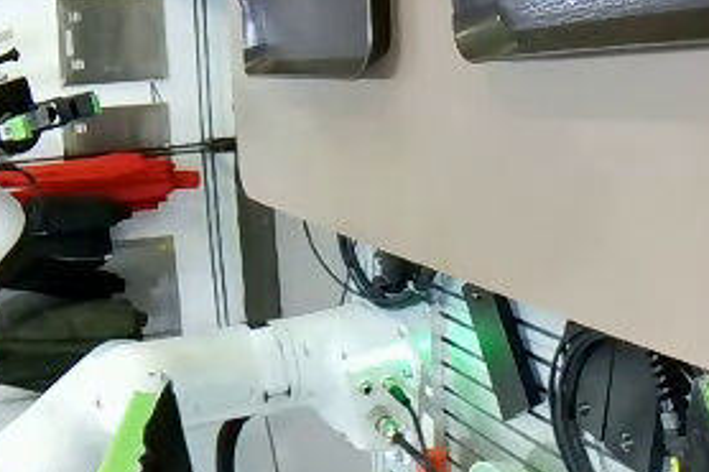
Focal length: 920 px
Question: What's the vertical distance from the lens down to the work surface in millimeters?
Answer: The camera is at 320 mm.

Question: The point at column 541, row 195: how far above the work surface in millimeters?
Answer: Its height is 0 mm.

